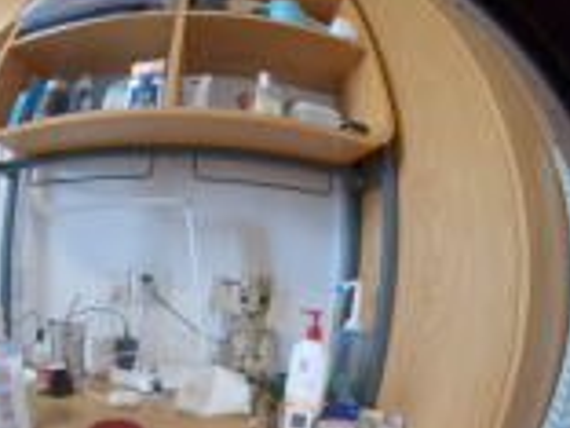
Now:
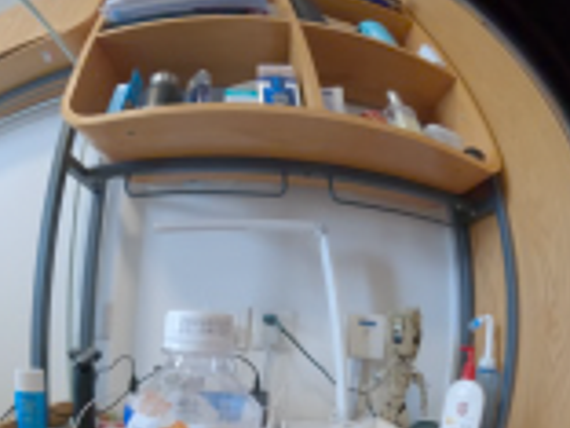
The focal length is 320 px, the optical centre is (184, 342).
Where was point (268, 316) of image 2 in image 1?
[144, 276]
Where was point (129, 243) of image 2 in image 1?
[37, 218]
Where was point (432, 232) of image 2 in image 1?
[318, 200]
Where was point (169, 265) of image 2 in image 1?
[68, 235]
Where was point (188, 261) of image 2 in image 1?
[82, 232]
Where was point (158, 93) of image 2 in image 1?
[48, 100]
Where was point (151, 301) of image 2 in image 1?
[54, 266]
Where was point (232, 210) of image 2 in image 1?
[119, 186]
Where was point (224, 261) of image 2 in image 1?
[111, 231]
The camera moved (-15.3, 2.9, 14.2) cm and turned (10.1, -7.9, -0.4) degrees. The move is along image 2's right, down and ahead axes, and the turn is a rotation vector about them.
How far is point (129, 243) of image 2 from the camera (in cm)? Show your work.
Same point in image 1: (37, 218)
Lens distortion: too large to triangulate
Depth ≈ 67.1 cm
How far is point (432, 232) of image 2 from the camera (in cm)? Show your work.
Same point in image 1: (318, 200)
Lens distortion: too large to triangulate
Depth ≈ 53.8 cm
